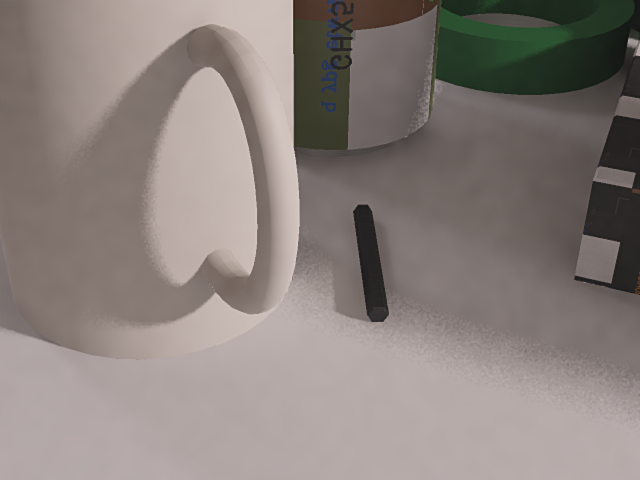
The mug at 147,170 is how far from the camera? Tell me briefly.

The mug at 147,170 sits about 25.0 centimetres away.

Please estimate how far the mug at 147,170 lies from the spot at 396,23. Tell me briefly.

The distance is about 13.5 centimetres.

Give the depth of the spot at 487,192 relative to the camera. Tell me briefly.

Maybe 36.0 centimetres.

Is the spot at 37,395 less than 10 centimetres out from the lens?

no

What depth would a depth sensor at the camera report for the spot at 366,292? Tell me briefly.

Around 30.4 centimetres.

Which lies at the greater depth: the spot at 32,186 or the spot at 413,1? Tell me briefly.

The farther one is the spot at 413,1.

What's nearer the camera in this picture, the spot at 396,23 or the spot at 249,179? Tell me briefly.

The spot at 249,179, it seems.

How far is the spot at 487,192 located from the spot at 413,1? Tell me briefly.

Approximately 7.2 centimetres.

